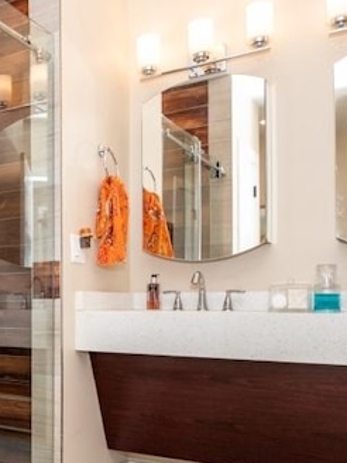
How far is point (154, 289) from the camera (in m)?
2.691
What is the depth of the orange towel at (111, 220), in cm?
257.6
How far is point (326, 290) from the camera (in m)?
2.318
